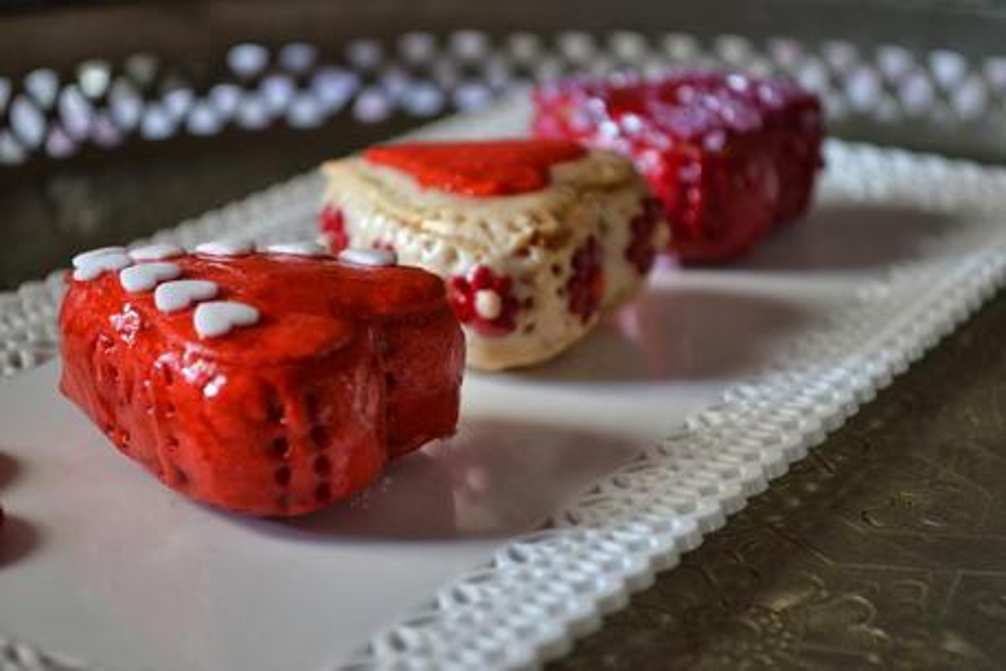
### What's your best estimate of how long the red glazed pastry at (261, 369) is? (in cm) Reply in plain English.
The maximum extent of the red glazed pastry at (261, 369) is roughly 5.0 cm.

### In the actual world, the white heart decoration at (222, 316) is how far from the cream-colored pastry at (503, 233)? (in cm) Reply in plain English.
In the real scene, the white heart decoration at (222, 316) and the cream-colored pastry at (503, 233) are separated by 5.7 cm, point to point.

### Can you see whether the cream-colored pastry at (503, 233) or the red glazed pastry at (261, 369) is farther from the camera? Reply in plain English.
Of the cream-colored pastry at (503, 233) and the red glazed pastry at (261, 369), the one farther from the camera is the cream-colored pastry.

